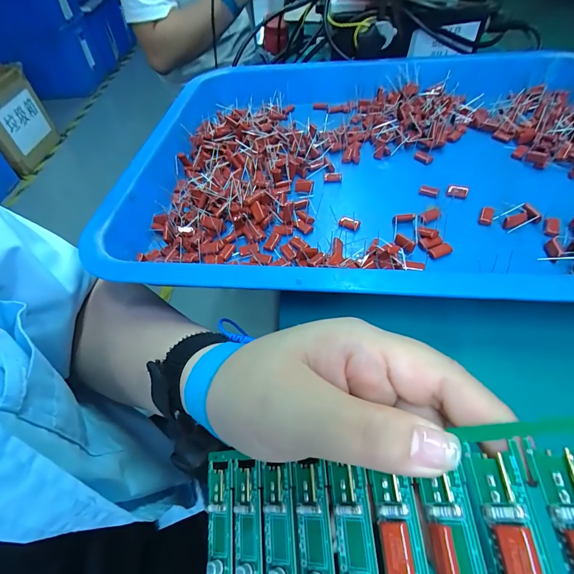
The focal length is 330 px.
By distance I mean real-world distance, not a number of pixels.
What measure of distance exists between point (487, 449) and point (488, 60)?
16.60 inches

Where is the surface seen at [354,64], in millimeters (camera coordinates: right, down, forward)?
(75, -242, 396)

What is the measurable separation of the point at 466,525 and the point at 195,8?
97.0 centimetres

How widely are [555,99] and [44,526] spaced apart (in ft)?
1.69

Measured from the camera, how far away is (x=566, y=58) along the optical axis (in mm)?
358

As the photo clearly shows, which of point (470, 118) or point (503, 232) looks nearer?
point (503, 232)

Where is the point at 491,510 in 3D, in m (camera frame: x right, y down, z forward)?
(0.061, 0.067, 0.093)

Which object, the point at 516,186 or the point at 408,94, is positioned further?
the point at 408,94

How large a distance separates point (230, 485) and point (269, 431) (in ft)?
0.20

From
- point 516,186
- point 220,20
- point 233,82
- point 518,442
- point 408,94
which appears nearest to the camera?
point 518,442

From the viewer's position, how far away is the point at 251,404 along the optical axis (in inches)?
4.64

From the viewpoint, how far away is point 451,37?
417mm

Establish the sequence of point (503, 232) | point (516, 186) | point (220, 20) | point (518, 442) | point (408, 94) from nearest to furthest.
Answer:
point (518, 442) < point (503, 232) < point (516, 186) < point (408, 94) < point (220, 20)

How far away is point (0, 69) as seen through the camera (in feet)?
6.31

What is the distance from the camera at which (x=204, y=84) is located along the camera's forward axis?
15.76 inches

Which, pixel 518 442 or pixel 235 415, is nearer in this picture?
pixel 518 442

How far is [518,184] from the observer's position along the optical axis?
0.949ft

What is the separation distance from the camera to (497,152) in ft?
1.04

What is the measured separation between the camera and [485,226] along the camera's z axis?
0.836 ft

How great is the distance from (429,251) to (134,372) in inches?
8.58

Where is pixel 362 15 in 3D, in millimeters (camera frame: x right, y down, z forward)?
(84, -298, 404)

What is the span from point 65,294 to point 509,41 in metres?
0.55

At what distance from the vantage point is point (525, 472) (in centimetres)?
9.4
